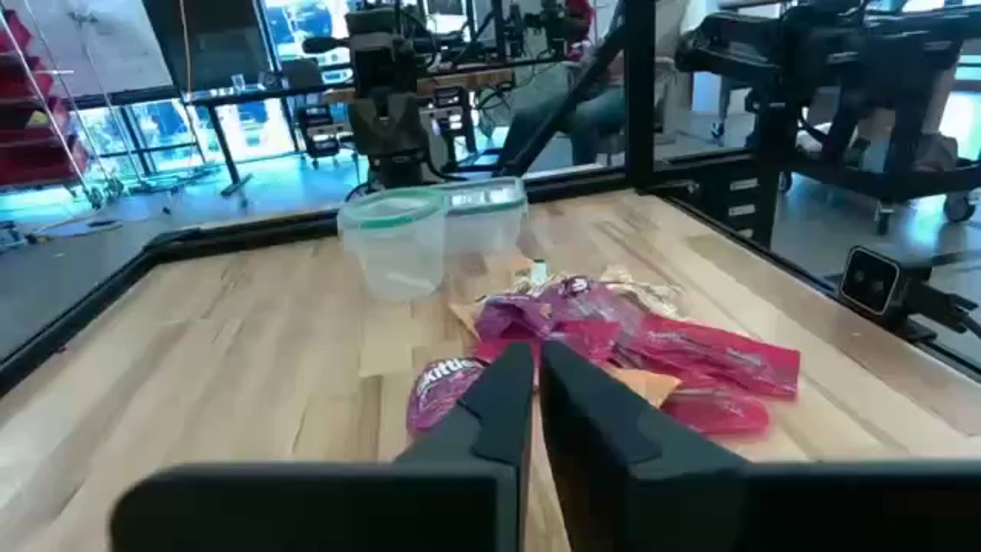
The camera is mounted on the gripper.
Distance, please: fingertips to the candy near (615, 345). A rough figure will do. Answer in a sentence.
The straight-line distance between the gripper tips and the candy near (615, 345) is 0.23 m.
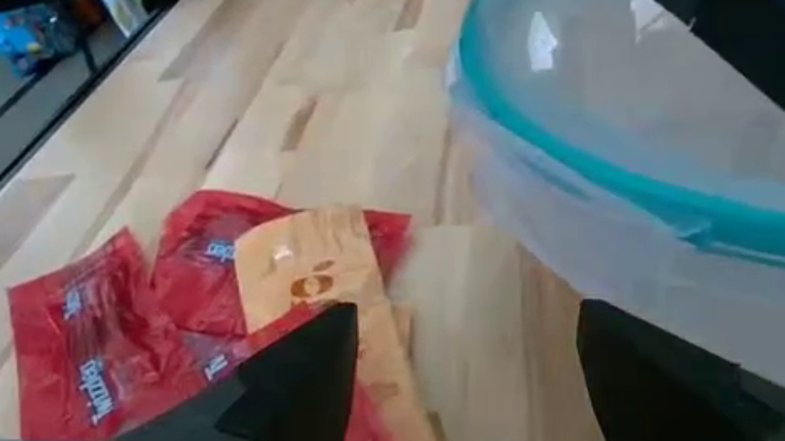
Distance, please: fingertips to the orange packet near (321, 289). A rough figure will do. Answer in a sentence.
The straight-line distance between the gripper tips and the orange packet near (321, 289) is 0.08 m.
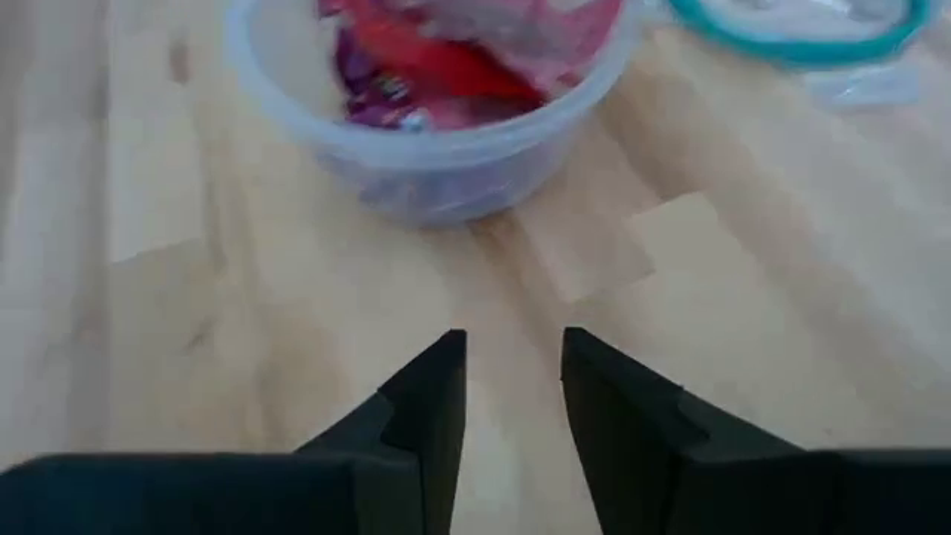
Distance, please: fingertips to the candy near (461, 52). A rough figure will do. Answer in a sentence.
The straight-line distance between the gripper tips and the candy near (461, 52) is 0.14 m.
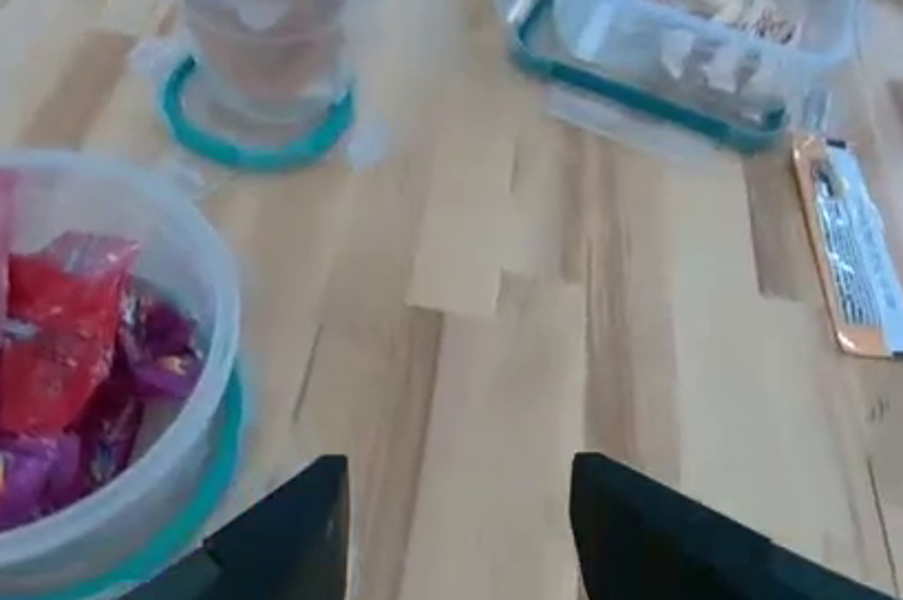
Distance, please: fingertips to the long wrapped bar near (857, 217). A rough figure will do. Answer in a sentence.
The straight-line distance between the gripper tips and the long wrapped bar near (857, 217) is 0.40 m.
